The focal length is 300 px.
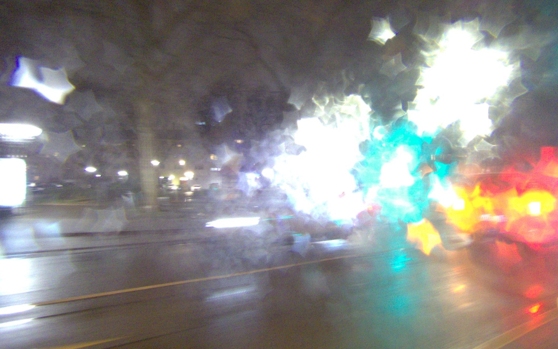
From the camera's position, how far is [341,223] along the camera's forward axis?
7.58 m

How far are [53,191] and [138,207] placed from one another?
8.50 meters

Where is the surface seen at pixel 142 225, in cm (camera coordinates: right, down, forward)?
(-466, 167, 1030)

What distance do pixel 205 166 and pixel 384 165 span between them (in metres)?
66.8

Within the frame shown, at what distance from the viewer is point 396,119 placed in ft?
52.7

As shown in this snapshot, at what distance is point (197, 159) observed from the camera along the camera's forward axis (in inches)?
3083

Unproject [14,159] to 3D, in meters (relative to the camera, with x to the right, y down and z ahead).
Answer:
(-9.83, -0.55, 11.23)

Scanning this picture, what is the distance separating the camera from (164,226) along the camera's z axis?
413 inches

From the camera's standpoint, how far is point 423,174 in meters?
35.5

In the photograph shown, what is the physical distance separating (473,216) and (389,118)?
9539 mm

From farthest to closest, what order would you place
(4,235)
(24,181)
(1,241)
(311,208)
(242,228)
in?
(24,181)
(4,235)
(1,241)
(311,208)
(242,228)

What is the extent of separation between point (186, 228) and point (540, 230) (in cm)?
983

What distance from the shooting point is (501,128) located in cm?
6219

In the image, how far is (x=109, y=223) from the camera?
34.1 feet

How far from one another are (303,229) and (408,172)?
36.4ft

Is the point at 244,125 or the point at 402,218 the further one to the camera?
the point at 244,125

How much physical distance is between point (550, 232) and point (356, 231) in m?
4.14

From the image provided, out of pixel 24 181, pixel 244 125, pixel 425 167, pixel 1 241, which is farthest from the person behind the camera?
pixel 244 125

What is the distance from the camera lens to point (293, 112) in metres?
17.2

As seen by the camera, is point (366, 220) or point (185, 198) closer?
point (366, 220)

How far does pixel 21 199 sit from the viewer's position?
13.1m

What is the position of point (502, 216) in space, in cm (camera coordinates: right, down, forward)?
(518, 93, 698)

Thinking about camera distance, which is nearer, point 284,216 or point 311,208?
point 284,216
